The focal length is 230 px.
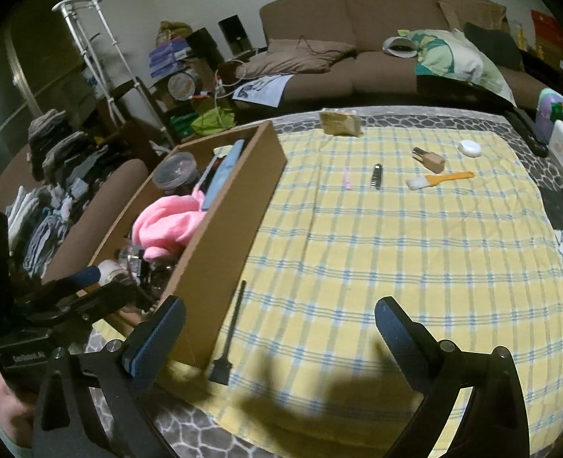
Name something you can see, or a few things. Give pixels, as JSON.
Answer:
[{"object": "pale wall", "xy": [135, 9]}, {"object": "brown sofa", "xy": [379, 43]}]

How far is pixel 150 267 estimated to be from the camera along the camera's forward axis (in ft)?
0.776

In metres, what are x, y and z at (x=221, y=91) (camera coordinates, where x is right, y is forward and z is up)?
(-0.335, 1.089, 0.763)

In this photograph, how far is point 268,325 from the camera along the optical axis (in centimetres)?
22.7

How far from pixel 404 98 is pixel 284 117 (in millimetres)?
584

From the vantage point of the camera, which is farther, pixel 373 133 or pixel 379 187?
pixel 373 133

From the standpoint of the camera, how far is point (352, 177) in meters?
0.337

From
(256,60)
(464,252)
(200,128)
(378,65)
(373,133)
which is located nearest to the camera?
(464,252)

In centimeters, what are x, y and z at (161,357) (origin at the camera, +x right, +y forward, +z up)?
(-4.9, 7.4, -5.2)

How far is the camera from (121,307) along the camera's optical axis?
12.0 cm

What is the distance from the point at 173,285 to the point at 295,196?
0.220 metres

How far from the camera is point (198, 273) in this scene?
211 mm

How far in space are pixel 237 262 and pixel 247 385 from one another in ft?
0.472

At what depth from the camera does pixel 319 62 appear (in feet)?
2.705

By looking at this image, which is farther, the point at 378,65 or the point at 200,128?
the point at 200,128

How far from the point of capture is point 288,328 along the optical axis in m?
0.220

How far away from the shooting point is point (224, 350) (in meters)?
0.221

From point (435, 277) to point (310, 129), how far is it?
0.393 meters
